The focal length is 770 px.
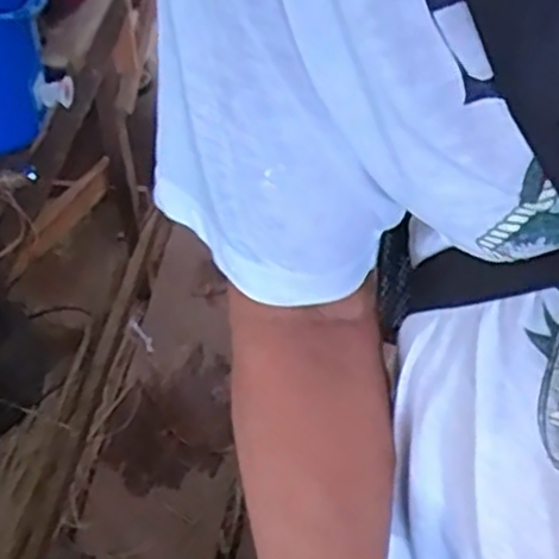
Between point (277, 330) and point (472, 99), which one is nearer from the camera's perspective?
point (472, 99)

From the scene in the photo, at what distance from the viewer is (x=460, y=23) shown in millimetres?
195

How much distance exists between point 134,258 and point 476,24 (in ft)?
4.230

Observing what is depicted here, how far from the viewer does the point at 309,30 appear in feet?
0.785

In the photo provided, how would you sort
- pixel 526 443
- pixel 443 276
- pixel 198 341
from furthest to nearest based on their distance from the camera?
pixel 198 341 > pixel 443 276 > pixel 526 443

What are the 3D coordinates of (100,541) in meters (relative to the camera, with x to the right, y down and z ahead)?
(-0.297, 0.436, 1.260)

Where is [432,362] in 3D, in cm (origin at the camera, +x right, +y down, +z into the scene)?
(6.7, 3.6, 33.6)

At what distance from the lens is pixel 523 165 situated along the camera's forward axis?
0.208m

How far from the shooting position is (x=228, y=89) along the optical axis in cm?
30.0

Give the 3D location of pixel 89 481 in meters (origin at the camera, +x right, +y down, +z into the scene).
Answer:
(-0.330, 0.351, 1.325)

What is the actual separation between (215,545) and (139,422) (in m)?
0.262

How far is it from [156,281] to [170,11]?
1326mm

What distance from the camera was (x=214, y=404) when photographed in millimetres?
1410

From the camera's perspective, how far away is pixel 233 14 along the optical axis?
0.880 feet

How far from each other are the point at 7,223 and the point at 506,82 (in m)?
0.718

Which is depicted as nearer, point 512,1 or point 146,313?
point 512,1

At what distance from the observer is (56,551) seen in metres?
1.245

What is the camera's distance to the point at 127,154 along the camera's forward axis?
1.387m

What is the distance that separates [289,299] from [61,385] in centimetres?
113.0

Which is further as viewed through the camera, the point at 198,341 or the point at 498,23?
the point at 198,341

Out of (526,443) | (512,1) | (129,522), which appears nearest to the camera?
(512,1)

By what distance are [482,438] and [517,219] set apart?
0.360ft

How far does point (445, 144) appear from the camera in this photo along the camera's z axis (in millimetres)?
215
